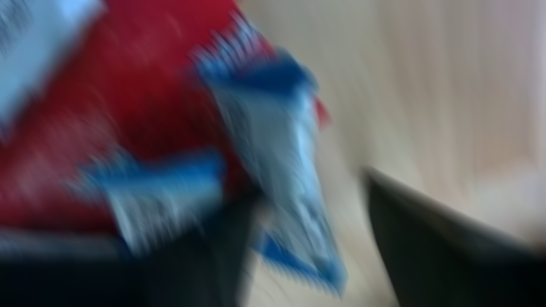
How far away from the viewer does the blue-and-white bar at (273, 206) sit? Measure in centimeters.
8.7 centimeters

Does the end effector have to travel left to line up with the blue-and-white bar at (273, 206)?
yes

